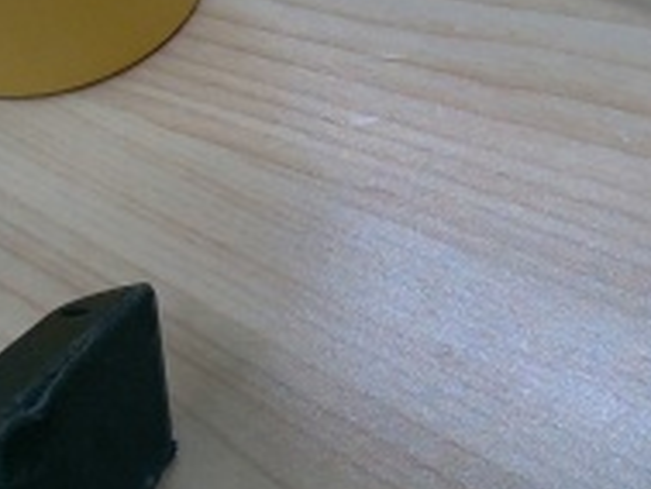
Question: Is it the case that the spot at column 29, row 456 is closer to the camera than the spot at column 576, row 408?
[a] No
[b] Yes
Answer: [b]

Question: Please compute the straight-line distance between the spot at column 284, row 287 and the spot at column 570, row 170.
[a] 3.0 cm
[b] 8.2 cm
[c] 5.0 cm
Answer: [c]

Question: how far is it the spot at column 576, row 408 to the spot at column 566, row 160
[a] 2.2 cm
[b] 1.2 cm
[c] 4.2 cm
[d] 8.1 cm
Answer: [c]

Question: Along the viewing direction, how far away is the spot at column 284, row 287?
[a] 6.9 cm
[b] 11.3 cm
[c] 4.2 cm
Answer: [b]

Question: Can you estimate how far the spot at column 29, row 456 is from the spot at column 483, row 208?
[a] 15.9 cm
[b] 32.8 cm
[c] 7.7 cm
[d] 67.8 cm
Answer: [c]

